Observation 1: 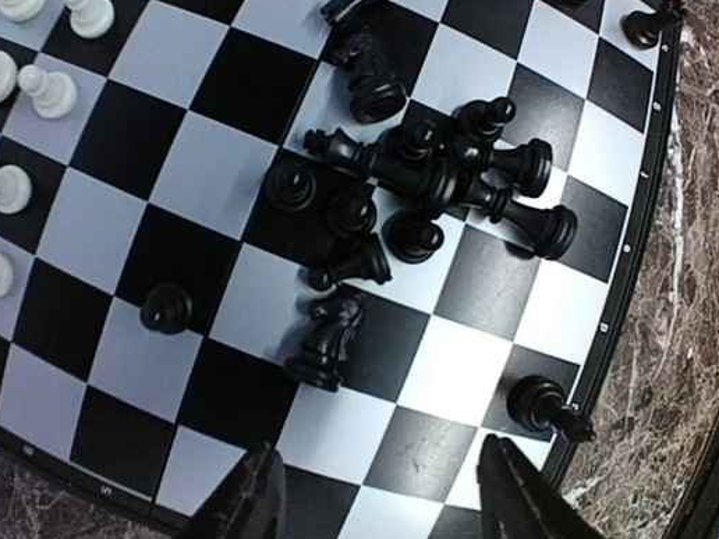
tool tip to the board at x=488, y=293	0.076 m.
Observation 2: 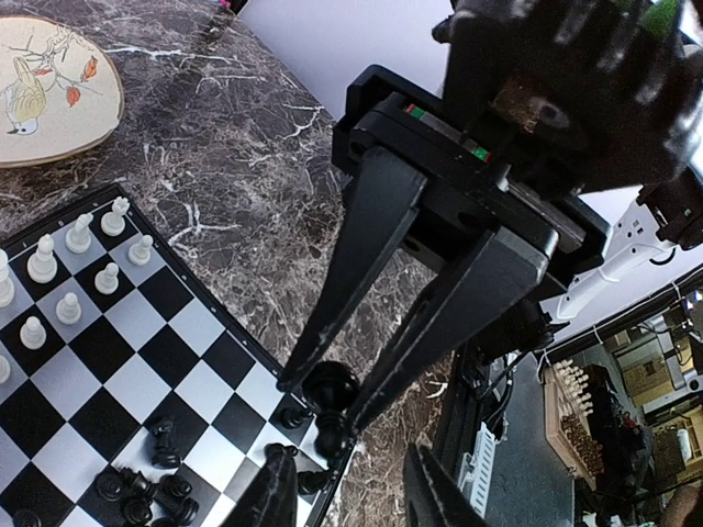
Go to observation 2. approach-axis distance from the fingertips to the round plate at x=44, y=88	0.209 m.
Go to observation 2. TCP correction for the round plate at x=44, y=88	Left: 0.261 m, then up: 0.133 m.
